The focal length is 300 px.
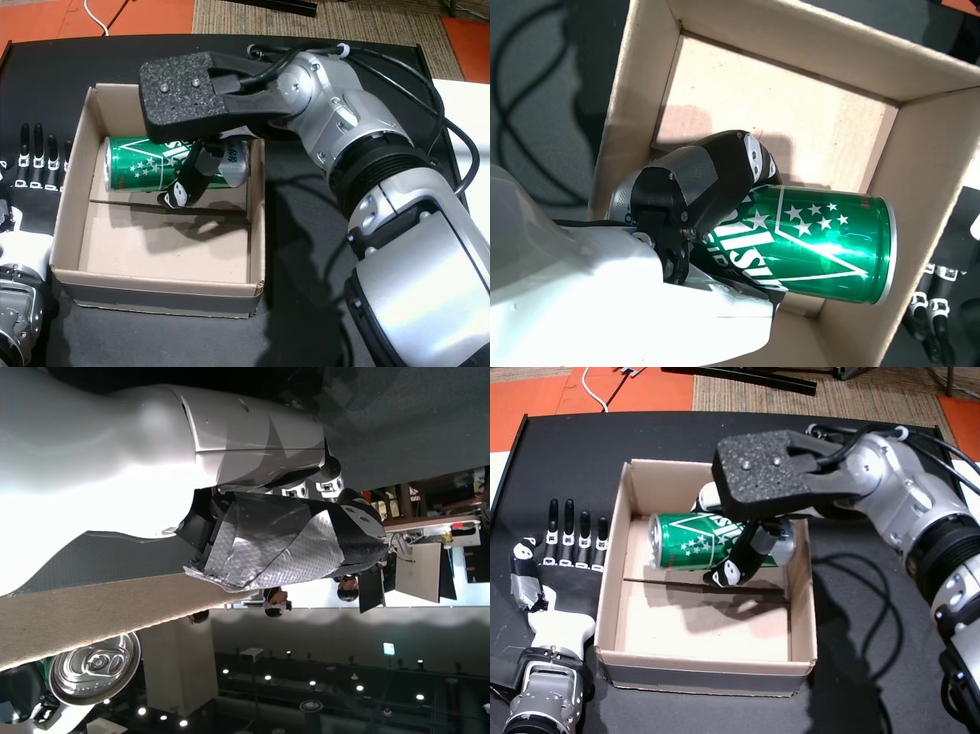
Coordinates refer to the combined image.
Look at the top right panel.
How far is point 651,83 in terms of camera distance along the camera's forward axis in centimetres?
19.8

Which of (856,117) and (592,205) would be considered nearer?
(592,205)

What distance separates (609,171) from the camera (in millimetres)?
169

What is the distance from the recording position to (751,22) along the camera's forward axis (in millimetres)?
175

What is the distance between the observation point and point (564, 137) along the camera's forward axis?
25.4 centimetres

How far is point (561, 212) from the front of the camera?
26.9 centimetres

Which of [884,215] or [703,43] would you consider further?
[703,43]

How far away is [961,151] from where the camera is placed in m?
0.172

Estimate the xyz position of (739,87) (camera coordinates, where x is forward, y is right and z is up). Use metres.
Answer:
(0.239, 0.001, 0.077)

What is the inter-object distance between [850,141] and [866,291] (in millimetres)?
166

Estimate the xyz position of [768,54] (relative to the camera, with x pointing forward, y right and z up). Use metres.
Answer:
(0.226, 0.023, 0.099)

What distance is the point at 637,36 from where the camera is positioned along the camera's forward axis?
152 mm

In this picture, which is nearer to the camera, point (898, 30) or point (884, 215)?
point (884, 215)

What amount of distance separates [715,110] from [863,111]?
122mm

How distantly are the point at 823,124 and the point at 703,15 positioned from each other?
0.125 m

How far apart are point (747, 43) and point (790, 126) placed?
0.073 metres

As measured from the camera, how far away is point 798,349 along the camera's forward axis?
0.232 m
